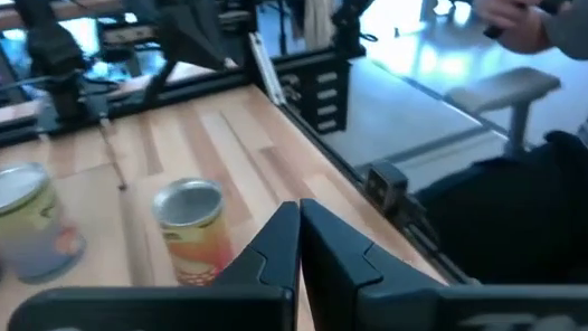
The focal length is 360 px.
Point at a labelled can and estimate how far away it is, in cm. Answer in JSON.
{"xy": [188, 204], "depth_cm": 34.3}
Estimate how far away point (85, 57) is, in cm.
64.6
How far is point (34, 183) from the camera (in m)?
0.314
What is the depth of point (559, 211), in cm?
61.3
